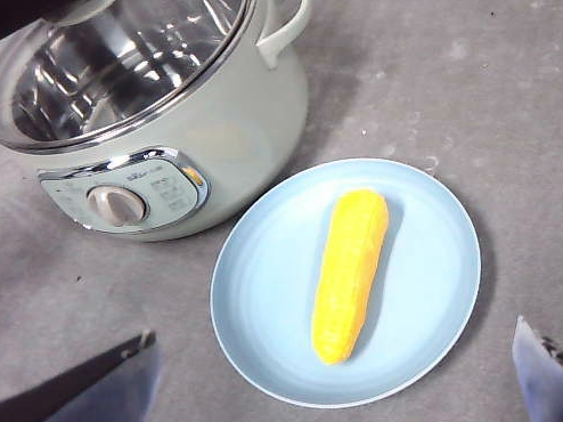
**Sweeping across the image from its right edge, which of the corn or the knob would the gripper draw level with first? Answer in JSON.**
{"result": "the corn"}

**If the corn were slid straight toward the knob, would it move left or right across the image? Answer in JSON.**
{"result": "left"}

